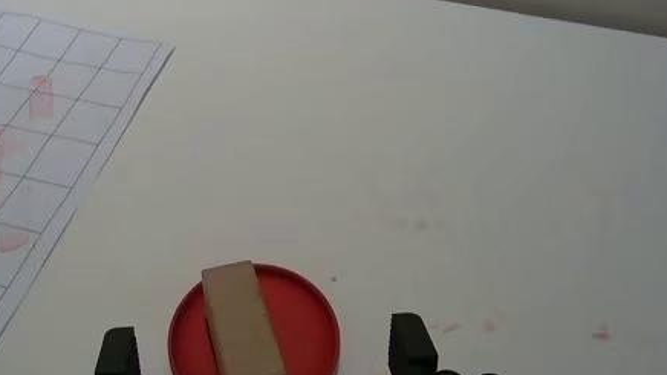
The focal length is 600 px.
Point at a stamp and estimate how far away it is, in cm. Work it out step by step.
Location: (245, 339)
Edge pixels: (215, 351), (276, 338)
Size in the image = sqrt((276 - 215)^2 + (351 - 338)^2) = 62 px
Real size ≈ 2.0 cm
Distance from the camera = focal length * real size / size in the image = 600 * 2.0 / 62 = 19.4 cm
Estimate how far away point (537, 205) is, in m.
0.280
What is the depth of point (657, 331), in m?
0.241
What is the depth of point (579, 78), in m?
0.336
